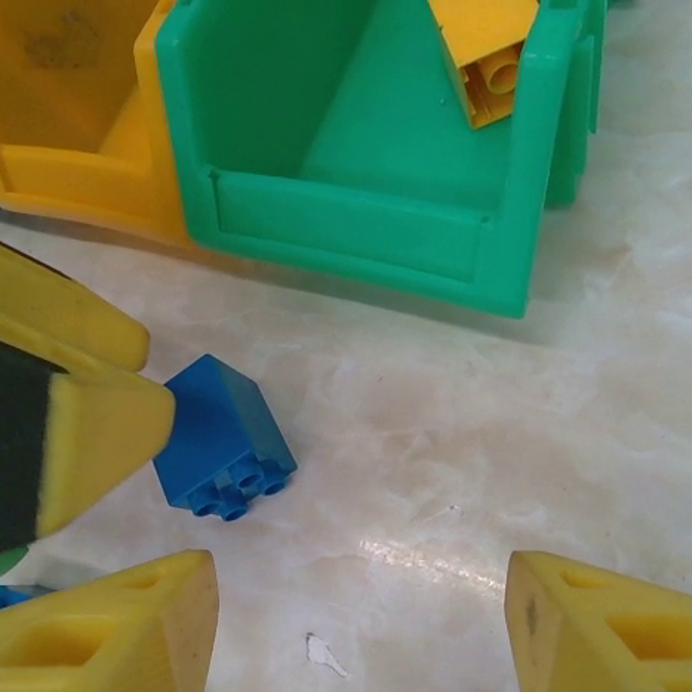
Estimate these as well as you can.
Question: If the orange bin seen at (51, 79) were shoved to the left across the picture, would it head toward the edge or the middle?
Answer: The edge.

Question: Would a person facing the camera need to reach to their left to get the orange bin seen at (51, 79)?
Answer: No.

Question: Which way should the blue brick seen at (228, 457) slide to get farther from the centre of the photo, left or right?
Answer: Left.

